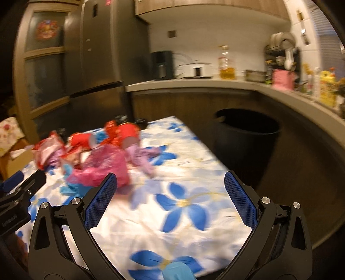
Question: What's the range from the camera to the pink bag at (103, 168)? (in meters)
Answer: 0.207 meters

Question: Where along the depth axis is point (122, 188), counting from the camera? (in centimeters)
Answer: 24.6 centimeters

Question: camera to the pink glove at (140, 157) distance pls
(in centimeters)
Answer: 30.4 centimeters

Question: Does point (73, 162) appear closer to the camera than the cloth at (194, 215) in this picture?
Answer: no

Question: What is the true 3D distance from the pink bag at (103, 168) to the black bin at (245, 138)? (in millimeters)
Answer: 307 millimeters

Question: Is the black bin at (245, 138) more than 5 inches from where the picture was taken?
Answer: yes

